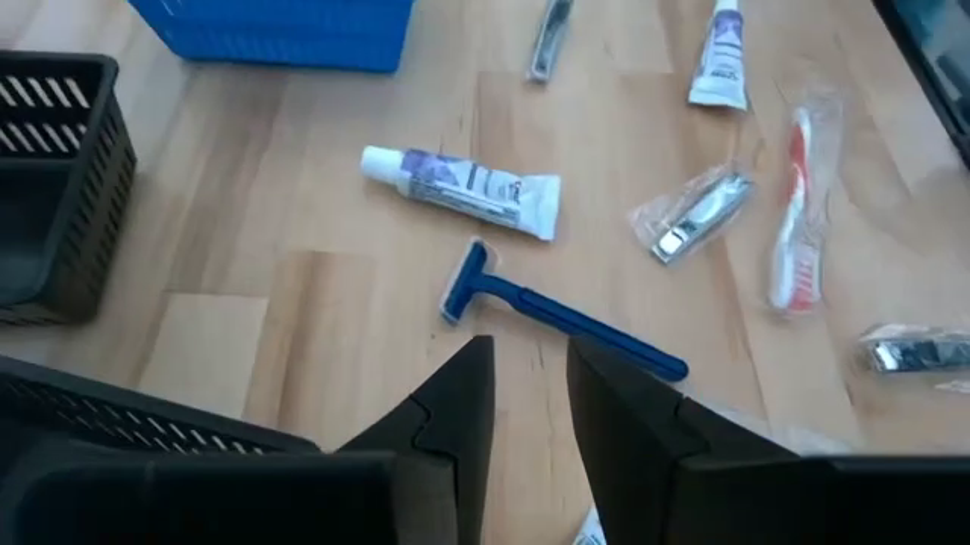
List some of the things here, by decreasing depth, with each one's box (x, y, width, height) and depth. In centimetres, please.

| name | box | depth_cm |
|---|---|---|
| silver nail clipper | [527, 0, 46, 83] | 32.5 |
| packaged red toothbrush | [768, 92, 76, 223] | 32.3 |
| white toothpaste tube | [688, 0, 59, 111] | 31.6 |
| silver nail clipper | [652, 173, 101, 92] | 27.0 |
| blue plastic basket | [129, 0, 285, 73] | 26.8 |
| white toothpaste tube | [361, 147, 200, 94] | 24.9 |
| silver nail clipper | [867, 335, 103, 37] | 24.1 |
| black plastic basket | [0, 51, 136, 274] | 22.7 |
| blue razor | [441, 241, 247, 141] | 22.5 |
| black plastic basket | [0, 356, 320, 98] | 15.4 |

